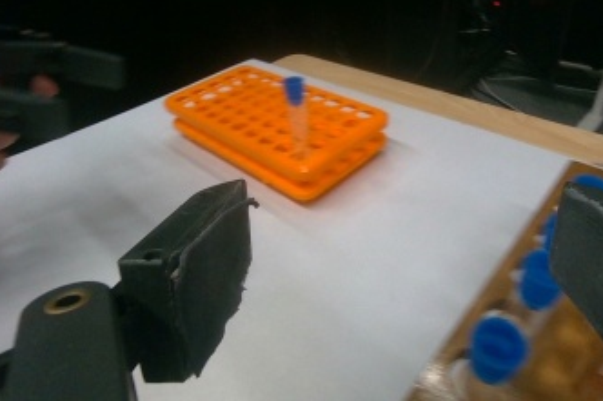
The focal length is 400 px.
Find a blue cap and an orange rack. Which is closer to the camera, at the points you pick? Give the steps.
Blue cap: pixel (498, 342), depth ≈ 11.9 cm
Orange rack: pixel (231, 107), depth ≈ 43.7 cm
Compare the depths: 11.9 < 43.7
Answer: blue cap
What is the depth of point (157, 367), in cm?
6.9
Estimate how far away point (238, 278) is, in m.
0.09
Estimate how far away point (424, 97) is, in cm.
56.3
